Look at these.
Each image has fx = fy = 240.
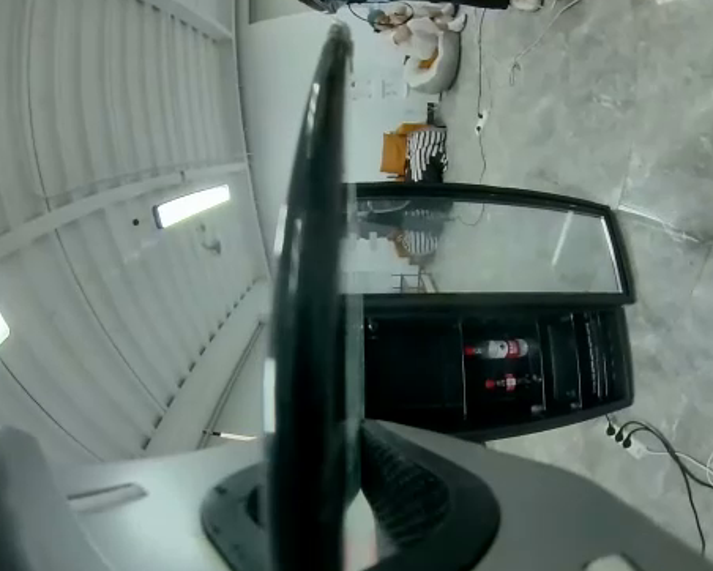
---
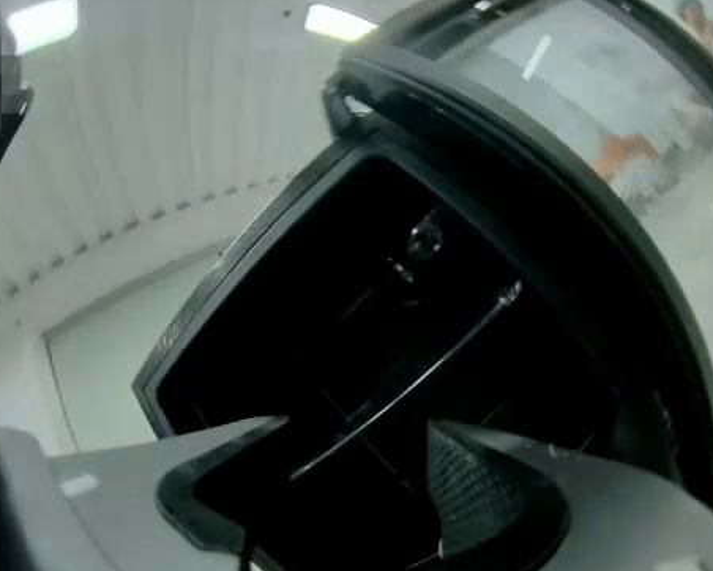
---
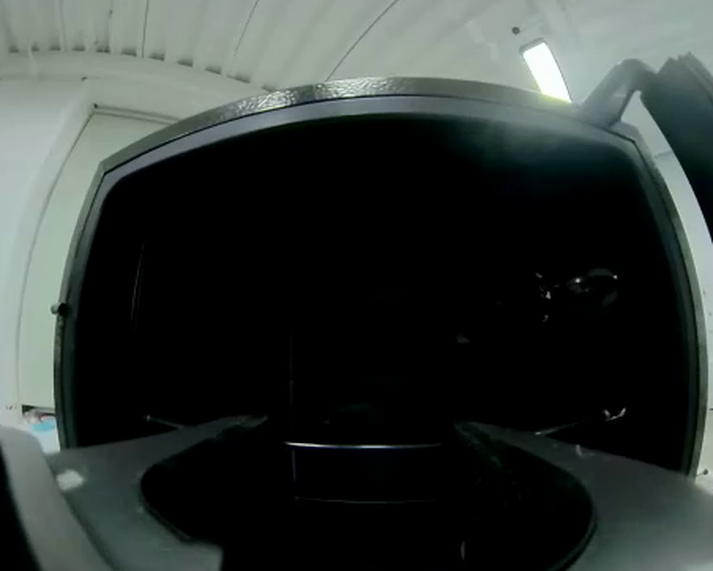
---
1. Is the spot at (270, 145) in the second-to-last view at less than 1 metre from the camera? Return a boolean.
False
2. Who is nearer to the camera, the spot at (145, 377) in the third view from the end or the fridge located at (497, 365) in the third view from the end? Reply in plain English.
Going with the fridge located at (497, 365) in the third view from the end.
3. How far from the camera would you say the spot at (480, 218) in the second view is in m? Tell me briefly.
Close to 0.15 metres.
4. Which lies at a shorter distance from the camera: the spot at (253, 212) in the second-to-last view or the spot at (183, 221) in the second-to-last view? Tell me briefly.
The spot at (183, 221) in the second-to-last view, it seems.
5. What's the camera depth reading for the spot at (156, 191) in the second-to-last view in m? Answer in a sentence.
The spot at (156, 191) in the second-to-last view sits about 1.55 metres away.
